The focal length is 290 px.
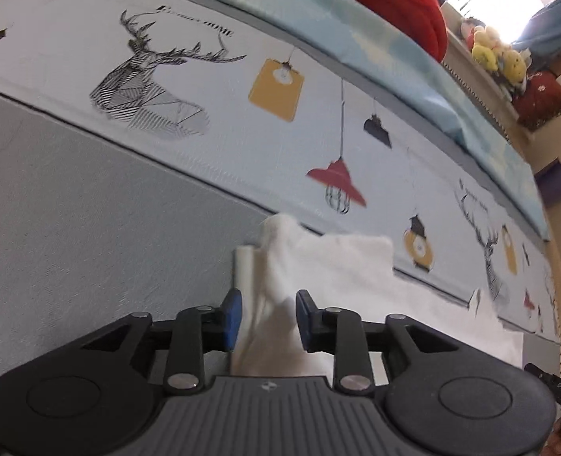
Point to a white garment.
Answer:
(342,277)

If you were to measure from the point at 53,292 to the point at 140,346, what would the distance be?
129 mm

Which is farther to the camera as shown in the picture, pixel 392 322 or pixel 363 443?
pixel 392 322

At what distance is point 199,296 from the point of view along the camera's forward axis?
195 mm

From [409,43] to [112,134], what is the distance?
694mm

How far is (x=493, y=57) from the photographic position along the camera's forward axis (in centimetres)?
91.9

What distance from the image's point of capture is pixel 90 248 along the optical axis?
0.17m

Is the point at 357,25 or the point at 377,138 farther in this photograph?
the point at 357,25

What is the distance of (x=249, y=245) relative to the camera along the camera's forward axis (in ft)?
0.76

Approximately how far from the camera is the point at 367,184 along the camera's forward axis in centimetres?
34.1

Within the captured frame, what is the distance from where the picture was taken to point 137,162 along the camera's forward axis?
21.2 centimetres

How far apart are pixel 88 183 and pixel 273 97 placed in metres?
0.23

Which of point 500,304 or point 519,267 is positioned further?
point 519,267

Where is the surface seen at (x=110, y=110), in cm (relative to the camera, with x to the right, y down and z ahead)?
(-15.2, -10.6, 21.6)

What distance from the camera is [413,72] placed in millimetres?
570

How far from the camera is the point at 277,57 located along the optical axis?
1.227 ft

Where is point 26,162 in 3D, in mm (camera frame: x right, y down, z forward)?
(-200, -52, 161)

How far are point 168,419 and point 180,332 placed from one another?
0.04 metres
